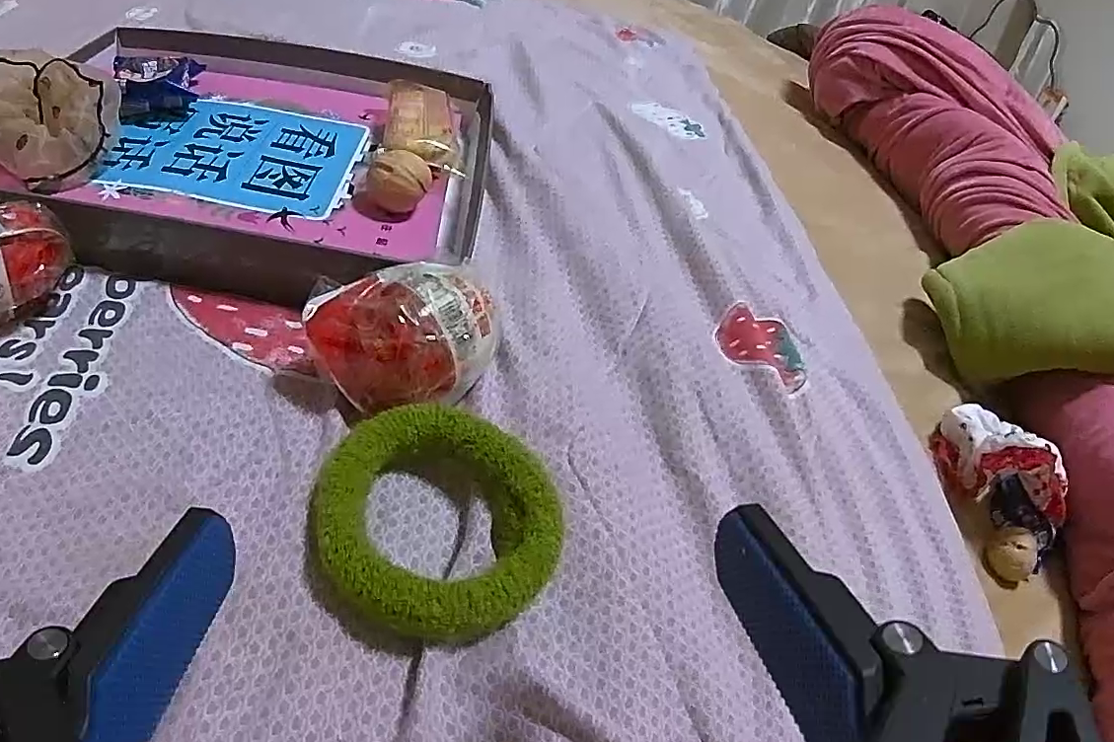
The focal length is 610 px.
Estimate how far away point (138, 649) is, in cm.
6.9
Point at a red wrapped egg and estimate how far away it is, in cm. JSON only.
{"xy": [402, 334], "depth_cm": 20.0}
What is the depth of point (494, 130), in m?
0.411
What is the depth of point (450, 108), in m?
0.366
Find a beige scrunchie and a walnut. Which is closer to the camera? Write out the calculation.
Beige scrunchie: pixel (36, 123), depth ≈ 25.2 cm
Walnut: pixel (399, 177), depth ≈ 29.7 cm
Comparison: 25.2 < 29.7
Closer: beige scrunchie
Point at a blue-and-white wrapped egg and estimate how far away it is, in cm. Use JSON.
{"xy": [0, 262], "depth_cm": 18.5}
